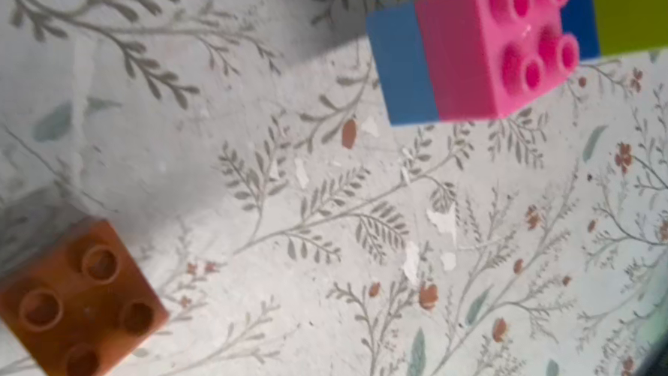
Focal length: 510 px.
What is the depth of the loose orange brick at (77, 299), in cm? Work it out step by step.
True span: about 3.2 cm
Endpoints: (41, 255), (124, 357)
Span in pixels = sqrt((124 - 41)^2 + (357 - 255)^2) = 132 px
Distance = focal length * true span / span in pixels = 510 * 3.2 / 132 = 12.4 cm
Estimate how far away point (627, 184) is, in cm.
31.8
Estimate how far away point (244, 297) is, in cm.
17.4
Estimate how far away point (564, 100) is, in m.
0.27
